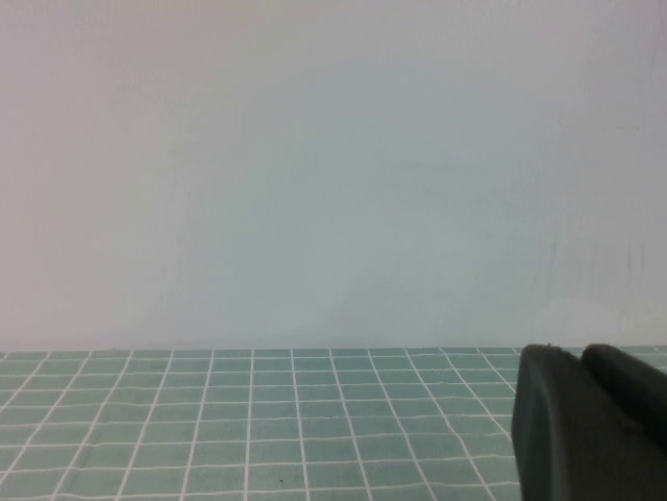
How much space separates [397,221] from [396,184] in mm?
45

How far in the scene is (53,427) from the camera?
58.3 cm

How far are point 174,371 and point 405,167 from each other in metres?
0.345

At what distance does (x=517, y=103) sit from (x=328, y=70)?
0.687 feet

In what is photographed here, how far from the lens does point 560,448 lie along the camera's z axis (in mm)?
79

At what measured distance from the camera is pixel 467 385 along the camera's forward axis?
26.79 inches

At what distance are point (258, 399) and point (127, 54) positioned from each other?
37.0cm

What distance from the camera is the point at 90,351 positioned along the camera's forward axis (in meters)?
0.755

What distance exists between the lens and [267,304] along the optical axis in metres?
0.750

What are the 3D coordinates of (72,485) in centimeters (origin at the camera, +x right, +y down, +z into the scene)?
(-20.0, 17.7, 49.5)

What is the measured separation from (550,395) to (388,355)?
2.213ft

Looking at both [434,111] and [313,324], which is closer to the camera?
[434,111]

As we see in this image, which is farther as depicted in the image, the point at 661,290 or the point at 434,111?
the point at 661,290

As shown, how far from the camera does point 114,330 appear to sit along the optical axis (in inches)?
29.44

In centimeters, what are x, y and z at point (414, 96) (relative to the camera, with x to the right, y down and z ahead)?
(9.0, -17.3, 67.2)

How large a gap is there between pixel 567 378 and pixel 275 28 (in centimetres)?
59.8

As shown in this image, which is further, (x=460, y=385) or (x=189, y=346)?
(x=189, y=346)

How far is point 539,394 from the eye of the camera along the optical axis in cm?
9.8

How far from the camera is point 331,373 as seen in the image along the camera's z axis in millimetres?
709

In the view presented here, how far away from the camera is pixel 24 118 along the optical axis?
649 millimetres

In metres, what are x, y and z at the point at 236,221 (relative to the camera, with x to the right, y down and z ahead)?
(-0.106, -0.042, 0.708)
